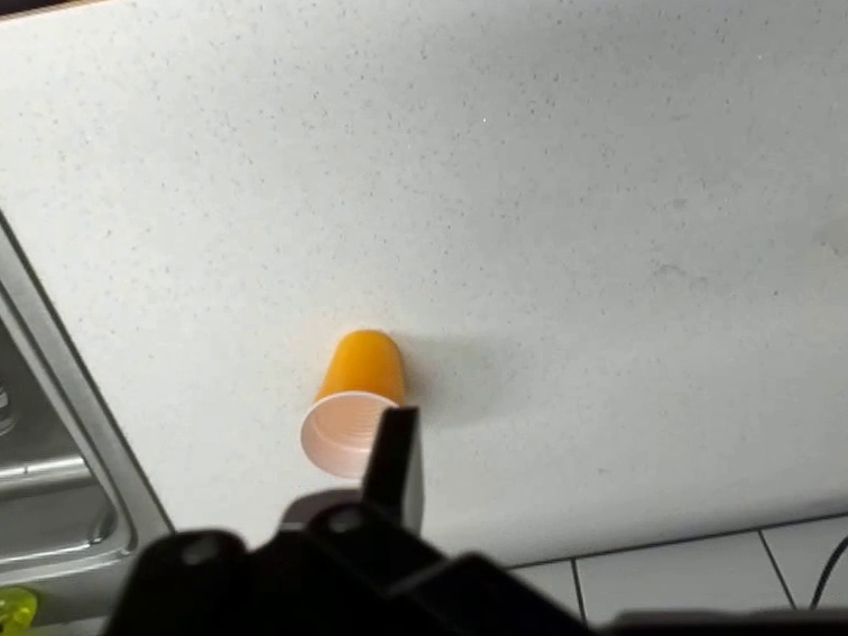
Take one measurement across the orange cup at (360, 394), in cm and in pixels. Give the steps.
True span ≈ 12.9 cm
Endpoints: (325, 471), (387, 336)
Apparent span = sqrt((387 - 325)^2 + (471 - 336)^2) = 149 px
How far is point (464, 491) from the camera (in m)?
0.833
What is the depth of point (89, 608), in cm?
89.5
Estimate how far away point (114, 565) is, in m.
0.861
